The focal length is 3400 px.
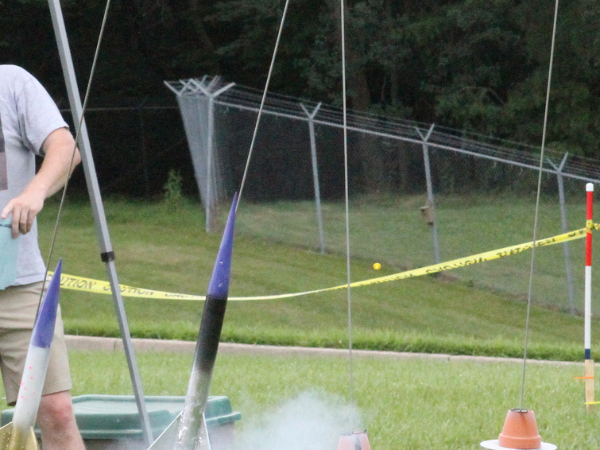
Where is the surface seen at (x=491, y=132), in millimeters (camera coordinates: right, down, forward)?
(3564, -1726, 63527)

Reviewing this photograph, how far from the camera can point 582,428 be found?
1657 cm

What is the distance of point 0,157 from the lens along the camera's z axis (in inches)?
412

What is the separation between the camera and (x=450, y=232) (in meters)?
41.0

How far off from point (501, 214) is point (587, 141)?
67.6ft

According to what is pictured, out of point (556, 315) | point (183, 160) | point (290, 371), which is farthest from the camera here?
point (183, 160)

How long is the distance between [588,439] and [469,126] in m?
48.4

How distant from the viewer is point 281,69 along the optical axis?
70.7m

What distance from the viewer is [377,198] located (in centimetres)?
4323

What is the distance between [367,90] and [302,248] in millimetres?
23071

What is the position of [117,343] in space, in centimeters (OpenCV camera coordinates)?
(-148, 97, 2757)

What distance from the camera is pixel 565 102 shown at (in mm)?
61109

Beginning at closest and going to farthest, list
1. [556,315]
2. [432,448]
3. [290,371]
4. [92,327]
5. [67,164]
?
[67,164]
[432,448]
[290,371]
[92,327]
[556,315]

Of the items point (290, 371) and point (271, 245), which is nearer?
point (290, 371)

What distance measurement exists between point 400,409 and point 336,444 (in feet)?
40.6

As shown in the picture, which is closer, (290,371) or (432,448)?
(432,448)

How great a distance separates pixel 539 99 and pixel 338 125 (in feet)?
65.5

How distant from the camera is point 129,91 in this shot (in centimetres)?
7263

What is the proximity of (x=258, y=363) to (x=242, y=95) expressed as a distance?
27246 millimetres

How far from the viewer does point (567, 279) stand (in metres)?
39.1

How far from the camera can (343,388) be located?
20.7 meters

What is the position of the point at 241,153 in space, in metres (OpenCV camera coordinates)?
(-0.81, -1.00, 47.23)
